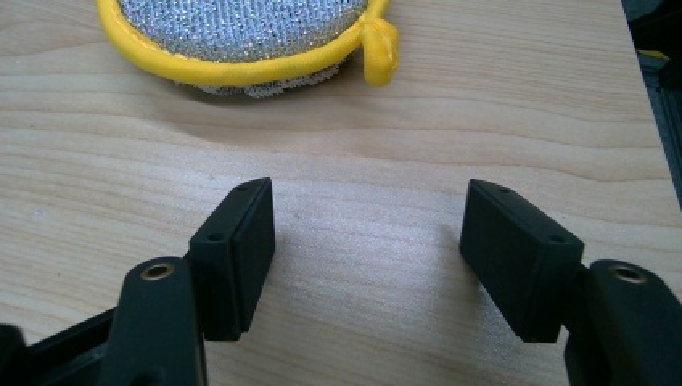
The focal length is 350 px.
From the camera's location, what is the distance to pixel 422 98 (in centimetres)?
13.8

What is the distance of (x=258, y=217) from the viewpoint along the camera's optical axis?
0.081 meters

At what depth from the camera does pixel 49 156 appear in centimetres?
12.4

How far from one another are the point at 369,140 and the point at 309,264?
51mm

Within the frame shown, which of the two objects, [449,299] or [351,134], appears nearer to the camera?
[449,299]

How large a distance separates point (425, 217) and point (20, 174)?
0.140 metres

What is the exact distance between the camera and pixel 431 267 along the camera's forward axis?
10.6 cm

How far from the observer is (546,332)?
0.232ft

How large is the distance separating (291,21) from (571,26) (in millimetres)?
133

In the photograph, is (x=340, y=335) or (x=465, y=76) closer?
(x=340, y=335)

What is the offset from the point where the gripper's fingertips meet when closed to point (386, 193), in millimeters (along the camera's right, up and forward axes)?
(7, 8, 6)

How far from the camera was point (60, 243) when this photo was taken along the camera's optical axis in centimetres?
10.8

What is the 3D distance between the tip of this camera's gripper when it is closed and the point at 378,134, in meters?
0.035

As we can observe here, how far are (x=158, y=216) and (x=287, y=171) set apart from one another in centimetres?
4.4

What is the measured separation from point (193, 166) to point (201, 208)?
17 millimetres

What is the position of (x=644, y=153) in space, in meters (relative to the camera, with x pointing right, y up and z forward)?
(0.112, 0.015, 0.127)

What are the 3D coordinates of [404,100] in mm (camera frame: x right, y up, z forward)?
(26, 37, 138)

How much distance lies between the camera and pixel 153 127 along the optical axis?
0.427ft

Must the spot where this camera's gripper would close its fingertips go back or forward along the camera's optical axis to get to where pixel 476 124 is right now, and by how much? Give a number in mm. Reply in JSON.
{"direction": "forward", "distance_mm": 20}

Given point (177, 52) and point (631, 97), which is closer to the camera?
point (177, 52)

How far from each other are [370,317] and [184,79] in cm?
9.8

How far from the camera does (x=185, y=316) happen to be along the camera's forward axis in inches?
2.08

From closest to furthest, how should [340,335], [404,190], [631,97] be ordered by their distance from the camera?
[340,335], [404,190], [631,97]

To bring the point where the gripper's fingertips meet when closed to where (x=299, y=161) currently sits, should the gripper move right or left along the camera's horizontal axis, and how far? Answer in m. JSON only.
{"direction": "left", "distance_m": 0.023}

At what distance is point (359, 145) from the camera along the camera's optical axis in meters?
0.127

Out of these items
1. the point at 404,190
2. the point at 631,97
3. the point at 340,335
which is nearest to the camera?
the point at 340,335

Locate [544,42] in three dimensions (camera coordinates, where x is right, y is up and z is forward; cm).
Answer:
(9.2, 6.8, 15.5)
